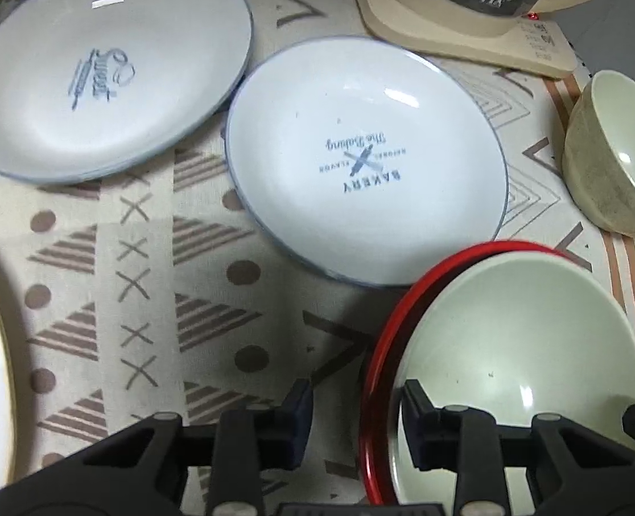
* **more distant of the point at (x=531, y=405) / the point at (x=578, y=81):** point at (x=578, y=81)
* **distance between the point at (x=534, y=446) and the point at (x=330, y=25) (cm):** 30.4
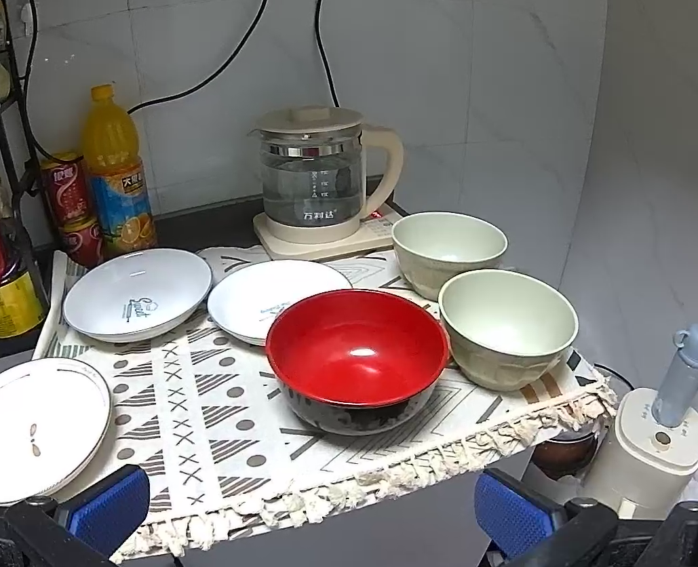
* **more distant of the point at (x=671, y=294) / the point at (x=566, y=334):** point at (x=671, y=294)
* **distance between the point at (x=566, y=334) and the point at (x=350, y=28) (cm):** 56.3
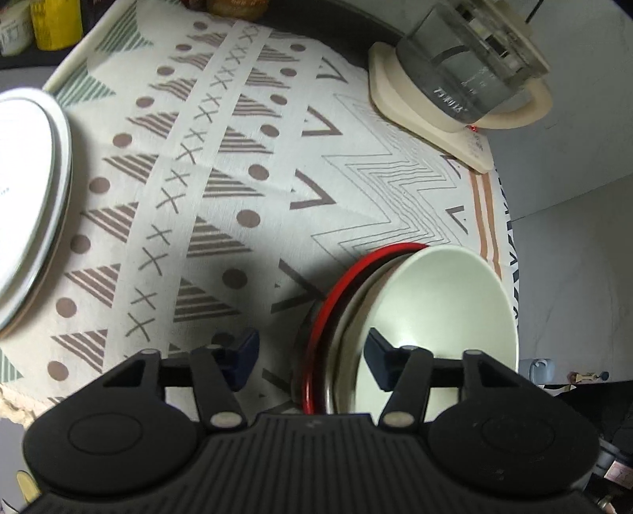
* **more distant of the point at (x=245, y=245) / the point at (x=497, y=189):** point at (x=497, y=189)
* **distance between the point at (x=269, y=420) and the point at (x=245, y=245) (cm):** 16.2
